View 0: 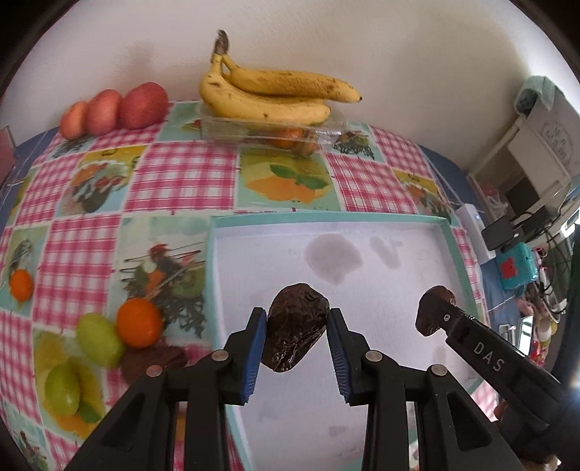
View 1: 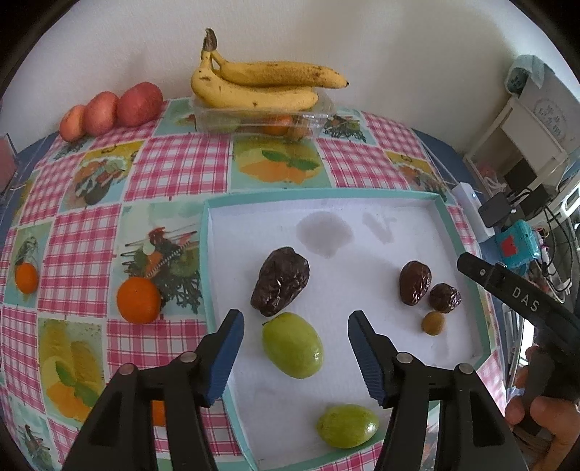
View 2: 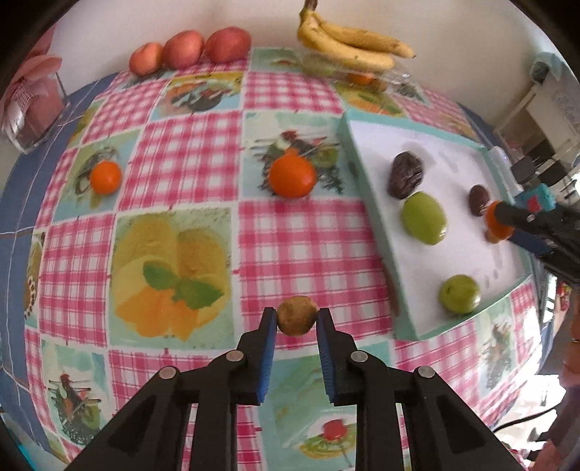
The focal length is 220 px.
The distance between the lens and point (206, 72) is 24.5 centimetres.
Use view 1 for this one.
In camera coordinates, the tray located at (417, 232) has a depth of 25.5 centimetres.
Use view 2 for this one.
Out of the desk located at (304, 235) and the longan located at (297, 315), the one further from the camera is the desk.
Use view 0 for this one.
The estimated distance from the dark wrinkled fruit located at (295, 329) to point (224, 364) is 5.0 centimetres.
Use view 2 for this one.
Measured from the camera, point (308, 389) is 14.8 centimetres away.
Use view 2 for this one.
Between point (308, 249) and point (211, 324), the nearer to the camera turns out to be point (211, 324).
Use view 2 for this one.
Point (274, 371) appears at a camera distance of 14.9 centimetres.
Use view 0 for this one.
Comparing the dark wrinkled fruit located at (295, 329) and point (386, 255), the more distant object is point (386, 255).
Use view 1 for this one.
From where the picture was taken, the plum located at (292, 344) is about 14.2 centimetres away.
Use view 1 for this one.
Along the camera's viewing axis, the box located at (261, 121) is 23.4 centimetres out.
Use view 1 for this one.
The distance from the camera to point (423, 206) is 27.6 centimetres.
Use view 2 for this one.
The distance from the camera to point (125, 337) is 13.5 centimetres.
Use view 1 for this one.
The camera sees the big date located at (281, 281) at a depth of 16.5 centimetres.
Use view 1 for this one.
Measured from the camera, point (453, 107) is 35.5 centimetres away.
